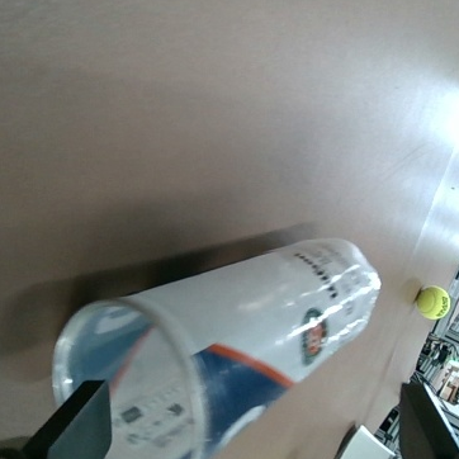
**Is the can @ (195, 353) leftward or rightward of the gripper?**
Should be left.

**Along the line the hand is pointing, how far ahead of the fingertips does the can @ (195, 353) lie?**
19 millimetres.

